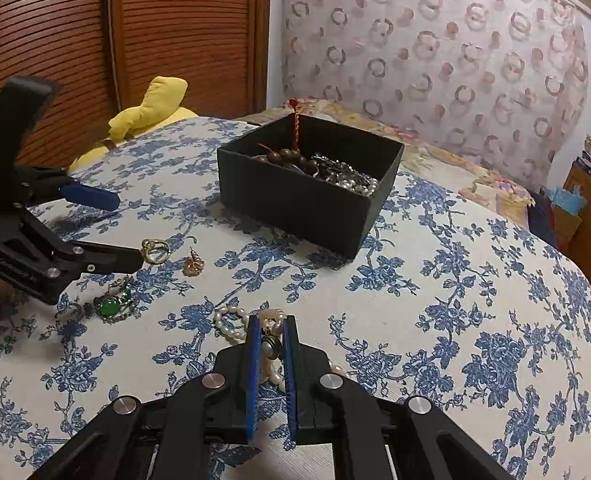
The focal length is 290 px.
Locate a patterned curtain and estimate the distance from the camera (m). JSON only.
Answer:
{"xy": [435, 49], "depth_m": 1.443}

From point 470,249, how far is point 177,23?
1.101 m

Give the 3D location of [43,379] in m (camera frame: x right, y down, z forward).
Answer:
(-0.157, 0.087, 0.110)

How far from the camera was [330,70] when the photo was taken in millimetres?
1896

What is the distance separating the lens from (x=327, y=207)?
7.63 inches

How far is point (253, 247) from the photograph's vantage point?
215 millimetres

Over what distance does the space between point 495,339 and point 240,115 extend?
139.7 centimetres

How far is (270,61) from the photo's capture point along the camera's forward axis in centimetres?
196.3

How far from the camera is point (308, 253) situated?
21.5 centimetres

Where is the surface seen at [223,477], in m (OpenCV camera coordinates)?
(-0.031, 0.111, 0.097)

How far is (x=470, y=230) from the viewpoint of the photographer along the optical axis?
25.8 cm

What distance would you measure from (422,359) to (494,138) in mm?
2089

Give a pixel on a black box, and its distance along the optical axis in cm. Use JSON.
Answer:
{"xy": [310, 184], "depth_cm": 19.0}

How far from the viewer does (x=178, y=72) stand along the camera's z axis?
868mm

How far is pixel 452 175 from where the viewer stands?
103.4cm

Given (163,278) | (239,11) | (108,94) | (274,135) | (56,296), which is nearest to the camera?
(56,296)

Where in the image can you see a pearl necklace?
(232, 323)

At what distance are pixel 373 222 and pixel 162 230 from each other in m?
0.177

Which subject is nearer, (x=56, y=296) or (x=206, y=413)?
(x=206, y=413)

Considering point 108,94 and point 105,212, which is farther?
point 108,94
